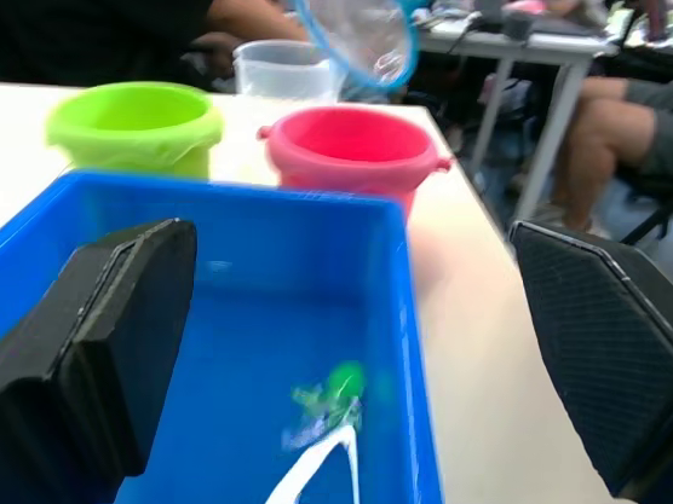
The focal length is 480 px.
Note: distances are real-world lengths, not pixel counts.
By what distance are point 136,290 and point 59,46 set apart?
1013mm

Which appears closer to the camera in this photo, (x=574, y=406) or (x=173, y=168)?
(x=574, y=406)

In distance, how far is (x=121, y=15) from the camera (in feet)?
2.820

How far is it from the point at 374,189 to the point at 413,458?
18.5 centimetres

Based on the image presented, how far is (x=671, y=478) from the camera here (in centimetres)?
6.0

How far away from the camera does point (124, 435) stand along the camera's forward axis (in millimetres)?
63

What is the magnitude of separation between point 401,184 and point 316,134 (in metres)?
0.094

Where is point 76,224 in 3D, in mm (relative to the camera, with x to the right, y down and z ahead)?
(-145, -16, 263)

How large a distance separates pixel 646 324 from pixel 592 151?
5.038 feet

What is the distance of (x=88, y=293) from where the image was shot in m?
0.061

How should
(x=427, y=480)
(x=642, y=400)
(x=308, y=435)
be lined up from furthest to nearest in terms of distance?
(x=308, y=435) → (x=427, y=480) → (x=642, y=400)

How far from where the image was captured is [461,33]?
107.4cm

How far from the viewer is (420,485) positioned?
0.108 m

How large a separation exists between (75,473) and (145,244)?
0.032 metres

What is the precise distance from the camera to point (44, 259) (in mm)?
235

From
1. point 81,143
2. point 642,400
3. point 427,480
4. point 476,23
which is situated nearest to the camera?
point 642,400

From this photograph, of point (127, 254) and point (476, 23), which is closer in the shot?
point (127, 254)

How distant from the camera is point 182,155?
0.294 m

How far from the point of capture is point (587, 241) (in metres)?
0.076

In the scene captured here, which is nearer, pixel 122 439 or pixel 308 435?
pixel 122 439

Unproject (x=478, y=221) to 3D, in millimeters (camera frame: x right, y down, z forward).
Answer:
(121, -26, 407)

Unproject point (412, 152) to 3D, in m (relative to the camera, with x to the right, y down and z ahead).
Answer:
(0.053, -0.069, 0.335)

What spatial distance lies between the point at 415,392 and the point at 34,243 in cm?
19.6
